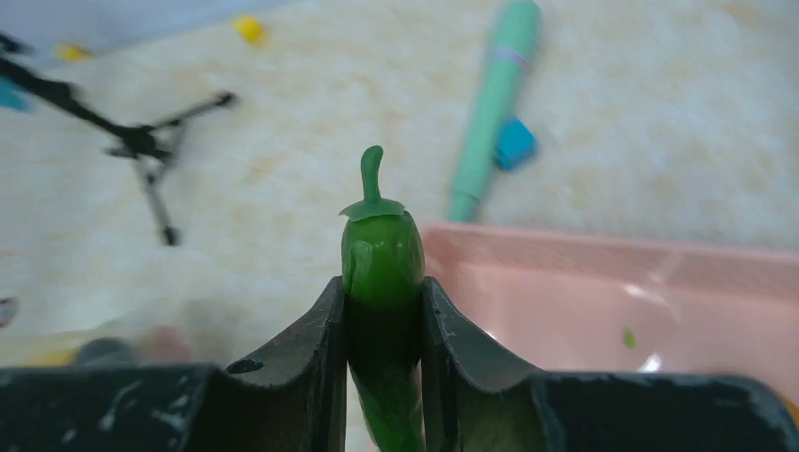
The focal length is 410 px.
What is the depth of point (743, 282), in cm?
26.2
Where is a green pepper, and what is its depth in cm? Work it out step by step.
Pixel: (381, 240)
Endpoints: (346, 300), (420, 298)
Span in the image = √((420 − 346)² + (300 − 298)²) = 74 px
True span ≈ 2.2 cm
Depth = focal length × true span ÷ span in the image = 410 × 2.2 ÷ 74 = 12.2 cm
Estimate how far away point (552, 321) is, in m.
0.320
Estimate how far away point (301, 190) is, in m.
0.435
